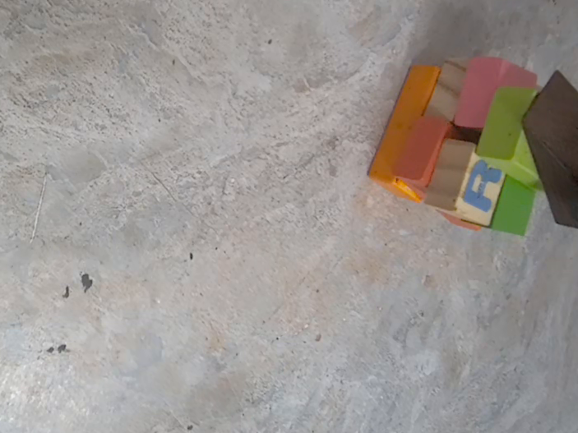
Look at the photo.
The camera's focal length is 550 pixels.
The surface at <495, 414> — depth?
Around 47.3cm
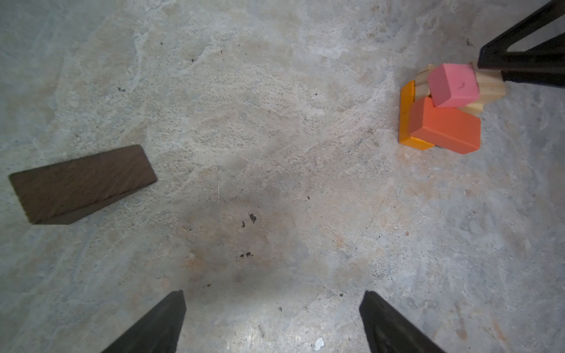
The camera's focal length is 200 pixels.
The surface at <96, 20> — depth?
Around 15.5cm
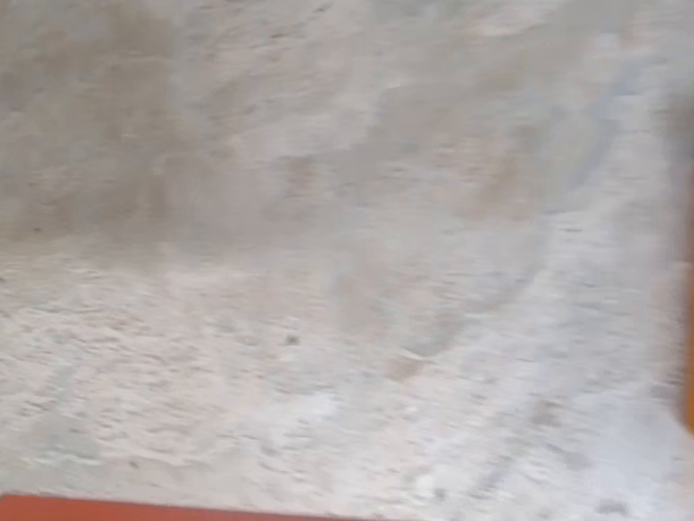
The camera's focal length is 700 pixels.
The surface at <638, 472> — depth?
Around 18.7cm
